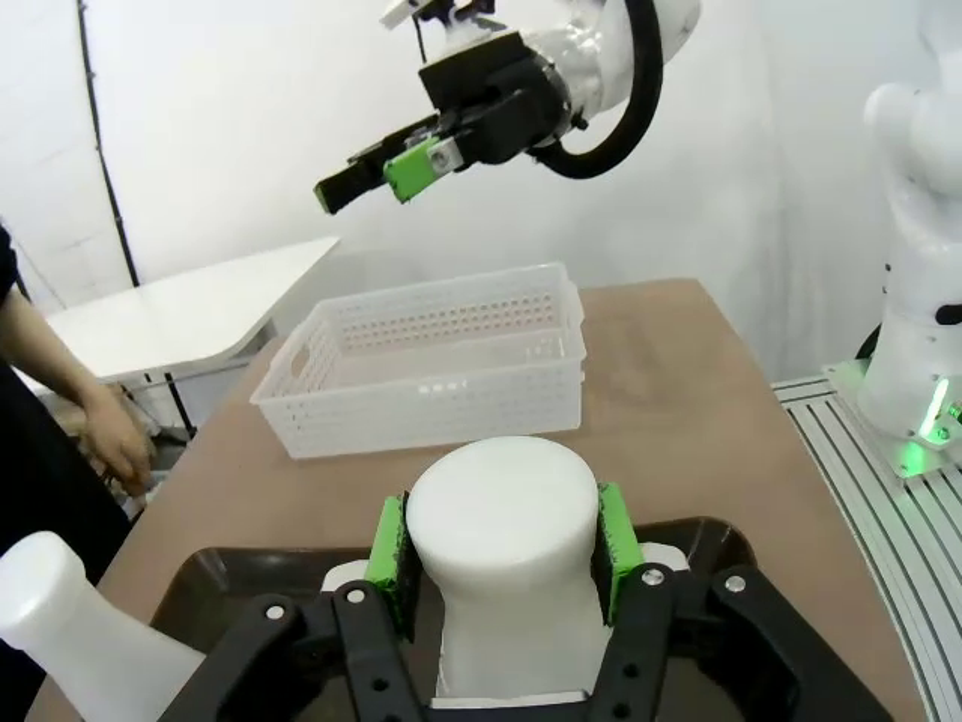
To grasp the round white cap at (502, 515), the gripper must open about 4.8 cm.
Measured from the camera, the tray at (218, 579) is 34.4 cm away.
The straight-line distance between the basket at (483, 390) and the round white cap at (502, 515) is 29.2 cm.
